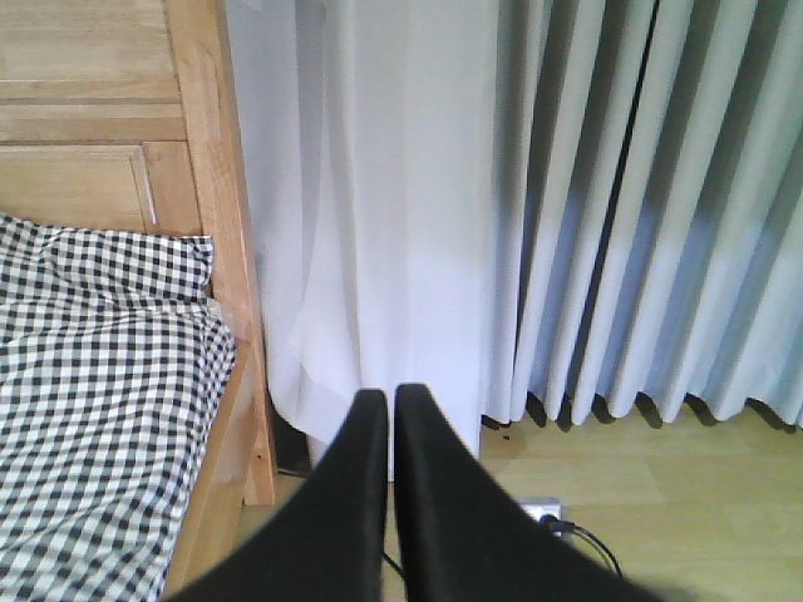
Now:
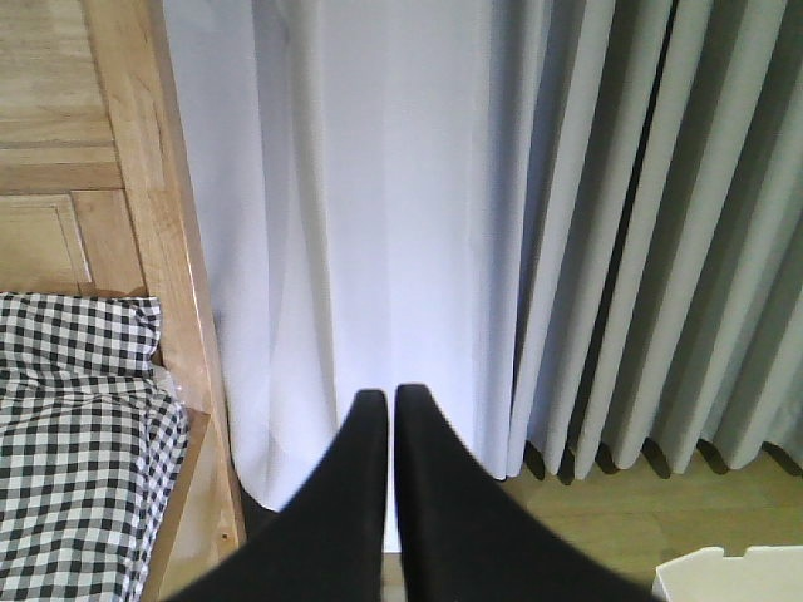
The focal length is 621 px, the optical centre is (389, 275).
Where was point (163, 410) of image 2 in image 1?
[215, 330]
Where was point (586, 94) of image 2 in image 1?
[583, 68]
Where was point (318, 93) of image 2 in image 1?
[350, 61]
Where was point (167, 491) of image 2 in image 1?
[219, 395]
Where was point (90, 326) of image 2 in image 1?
[155, 258]
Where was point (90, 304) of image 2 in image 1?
[155, 240]
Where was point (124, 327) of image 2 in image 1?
[183, 261]
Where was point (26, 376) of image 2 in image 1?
[103, 296]
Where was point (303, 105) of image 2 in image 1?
[336, 73]
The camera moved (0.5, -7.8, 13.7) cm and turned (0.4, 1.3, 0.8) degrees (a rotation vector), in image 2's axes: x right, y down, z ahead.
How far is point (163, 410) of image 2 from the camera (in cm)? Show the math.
Same point in image 1: (215, 330)
Lens distortion: small
Corrected for the turn = (215, 330) rotated by (-0.4, -1.3, -0.8) degrees = (200, 337)
Parallax in y = 337 - 410 = -73 px
Pixels from centre = 337 - 275 = 62 px
Depth = (focal length × move down - pixels from centre × move ahead) / parallax = (621 × (-7.8) - 62 × 13.7) / (-73) = (-4843.8 - 849.4) / (-73) = -5693.2 / (-73) = 78.0 cm
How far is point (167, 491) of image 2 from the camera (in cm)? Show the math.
Same point in image 1: (219, 395)
Lens distortion: small
Corrected for the turn = (219, 395) rotated by (-0.4, -1.3, -0.8) degrees = (205, 403)
Parallax in y = 403 - 491 = -88 px
Pixels from centre = 403 - 275 = 128 px
Depth = (focal length × move down - pixels from centre × move ahead) / parallax = (621 × (-7.8) - 128 × 13.7) / (-88) = (-4843.8 - 1753.6) / (-88) = -6597.4 / (-88) = 75.0 cm
